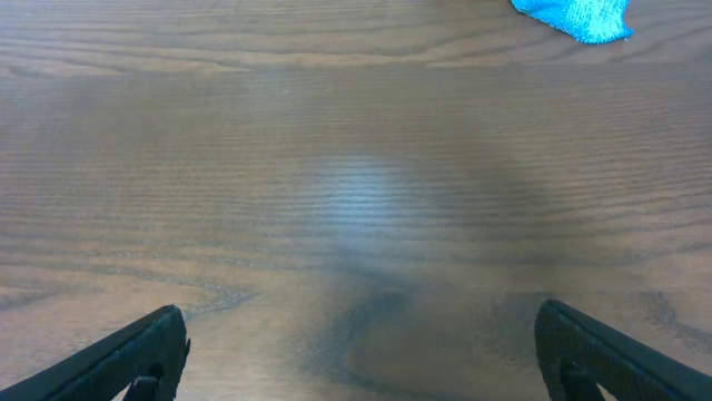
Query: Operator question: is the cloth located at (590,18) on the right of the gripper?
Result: Yes.
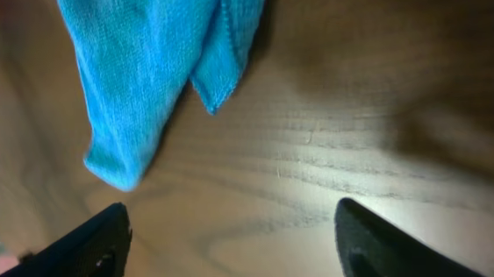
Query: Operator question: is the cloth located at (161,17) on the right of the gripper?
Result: No.
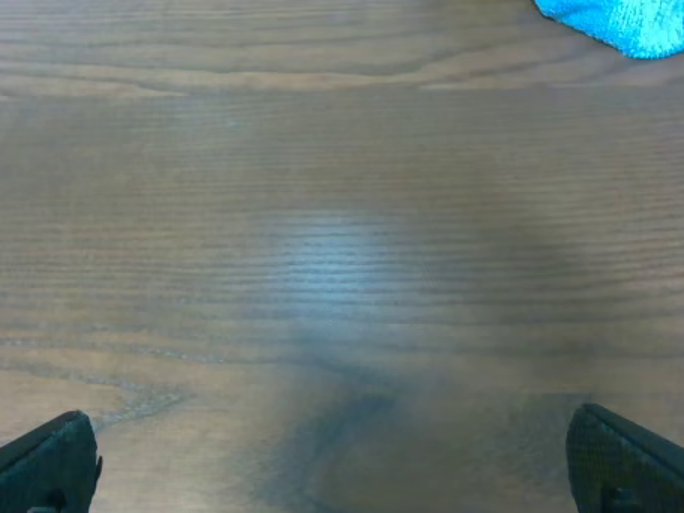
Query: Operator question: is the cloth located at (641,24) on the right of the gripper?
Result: Yes.
